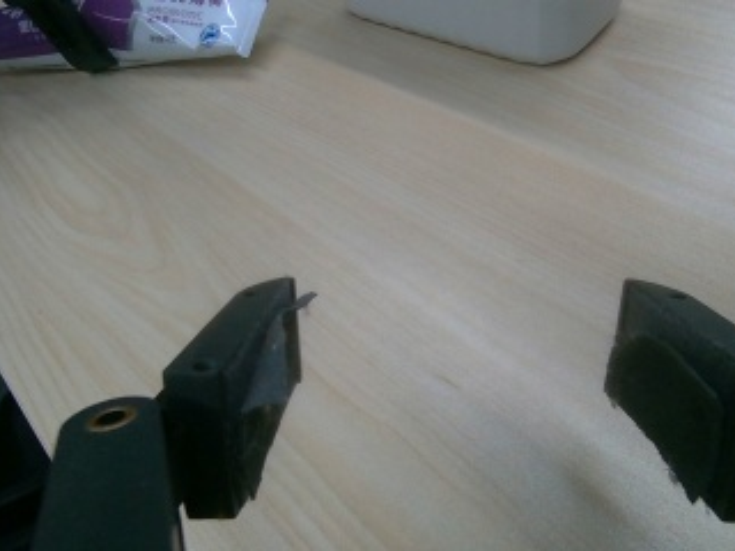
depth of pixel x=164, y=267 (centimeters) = 20.3
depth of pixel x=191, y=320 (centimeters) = 18.5
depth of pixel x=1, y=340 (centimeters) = 20.2
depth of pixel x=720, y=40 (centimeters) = 20.4
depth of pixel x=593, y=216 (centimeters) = 16.8
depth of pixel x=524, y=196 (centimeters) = 18.0
